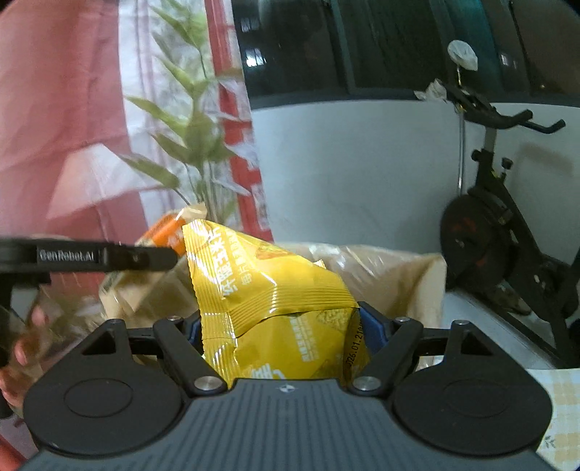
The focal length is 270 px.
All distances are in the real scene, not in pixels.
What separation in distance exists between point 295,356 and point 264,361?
12mm

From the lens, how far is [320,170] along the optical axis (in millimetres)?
1127

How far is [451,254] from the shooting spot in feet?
3.927

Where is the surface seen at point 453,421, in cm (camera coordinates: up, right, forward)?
(-3.6, 3.3, 3.7)

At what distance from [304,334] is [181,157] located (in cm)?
61.4

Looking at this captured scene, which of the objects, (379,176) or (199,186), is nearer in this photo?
(199,186)

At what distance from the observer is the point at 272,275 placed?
0.115 meters

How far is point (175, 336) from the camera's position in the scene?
0.257ft

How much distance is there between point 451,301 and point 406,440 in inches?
56.73

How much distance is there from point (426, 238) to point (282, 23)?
136.3 cm

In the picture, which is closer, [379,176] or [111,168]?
[111,168]

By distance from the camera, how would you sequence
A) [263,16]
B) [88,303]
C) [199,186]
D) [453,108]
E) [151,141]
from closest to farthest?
[88,303], [151,141], [199,186], [263,16], [453,108]

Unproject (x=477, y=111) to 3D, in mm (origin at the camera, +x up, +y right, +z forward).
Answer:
(471, 701, 734)

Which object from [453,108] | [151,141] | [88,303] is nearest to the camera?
[88,303]

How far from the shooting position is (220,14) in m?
0.587

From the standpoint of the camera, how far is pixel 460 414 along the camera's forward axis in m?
0.039

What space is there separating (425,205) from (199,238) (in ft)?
4.608

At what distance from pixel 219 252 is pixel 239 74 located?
0.761m

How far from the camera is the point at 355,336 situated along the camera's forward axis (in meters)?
0.112

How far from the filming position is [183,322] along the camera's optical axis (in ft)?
0.319

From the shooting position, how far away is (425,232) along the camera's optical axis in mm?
1338

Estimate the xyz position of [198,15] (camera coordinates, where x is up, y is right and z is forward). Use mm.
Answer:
(634, -250, 538)

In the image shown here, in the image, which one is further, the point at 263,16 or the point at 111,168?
the point at 263,16
